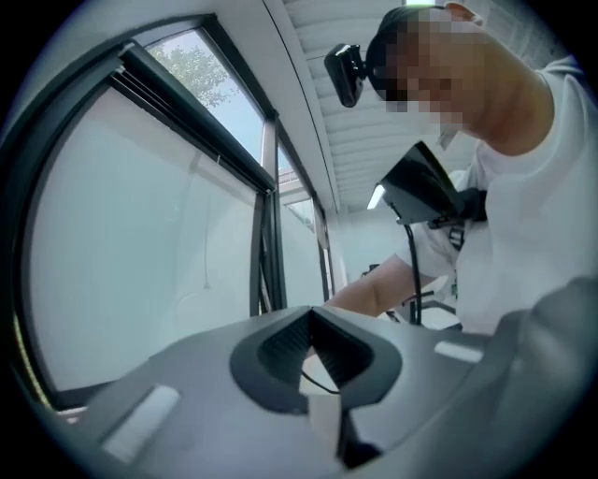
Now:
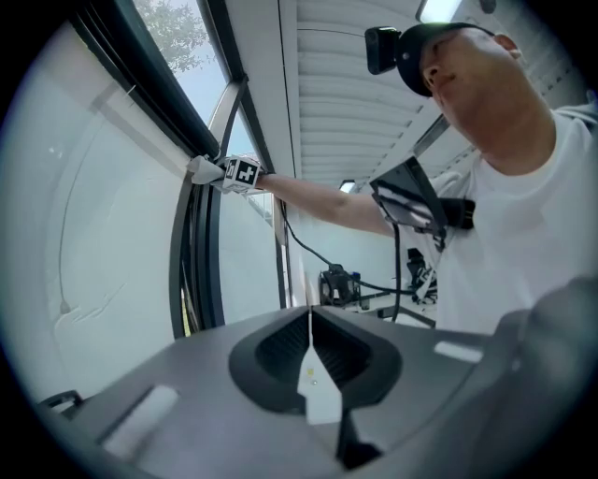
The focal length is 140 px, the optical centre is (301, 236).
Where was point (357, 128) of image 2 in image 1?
[380, 133]
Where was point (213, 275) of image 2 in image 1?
[280, 270]
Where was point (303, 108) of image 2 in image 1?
[328, 125]
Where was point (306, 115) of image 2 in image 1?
[331, 131]
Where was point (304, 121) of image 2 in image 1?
[331, 136]
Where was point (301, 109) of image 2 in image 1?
[326, 127]
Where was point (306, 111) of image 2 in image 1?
[331, 128]
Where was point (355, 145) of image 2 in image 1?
[382, 148]
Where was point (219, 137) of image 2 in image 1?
[272, 173]
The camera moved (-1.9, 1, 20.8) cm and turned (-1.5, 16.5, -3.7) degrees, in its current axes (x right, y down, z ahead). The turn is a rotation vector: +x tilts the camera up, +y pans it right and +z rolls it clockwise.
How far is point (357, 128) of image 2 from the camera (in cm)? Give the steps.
In image 1: (380, 133)
Lens distortion: too large to triangulate
Depth ≈ 127.8 cm
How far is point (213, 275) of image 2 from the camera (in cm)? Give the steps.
In image 1: (280, 270)
Lens distortion: too large to triangulate
Depth ≈ 36.2 cm
